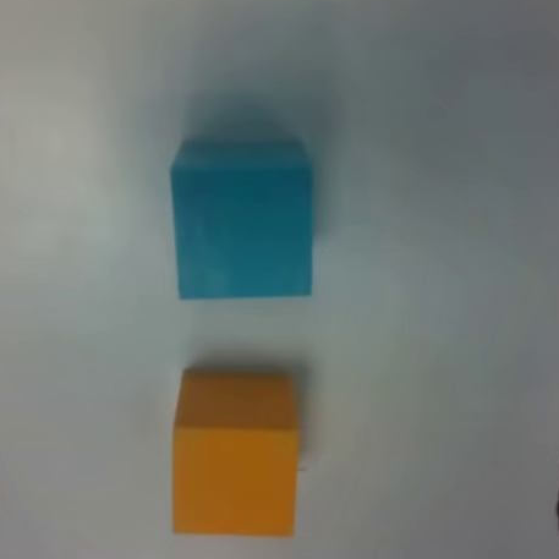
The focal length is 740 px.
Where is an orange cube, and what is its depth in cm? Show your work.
Position in the image: (237, 423)
Endpoints: (232, 533), (239, 373)
Size in the image = √((239 − 232)² + (533 − 373)²) = 160 px
Actual size ≈ 5.4 cm
Depth = focal length × actual size ÷ size in the image = 740 × 5.4 ÷ 160 = 25.0 cm
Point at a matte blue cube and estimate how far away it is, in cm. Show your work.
Position in the image: (242, 195)
Endpoints: (174, 220), (312, 220)
Size in the image = 312 − 174 = 138 px
Actual size ≈ 4.0 cm
Depth = focal length × actual size ÷ size in the image = 740 × 4.0 ÷ 138 = 21.4 cm
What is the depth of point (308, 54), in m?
0.24
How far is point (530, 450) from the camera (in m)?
0.29
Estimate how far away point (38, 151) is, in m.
0.25
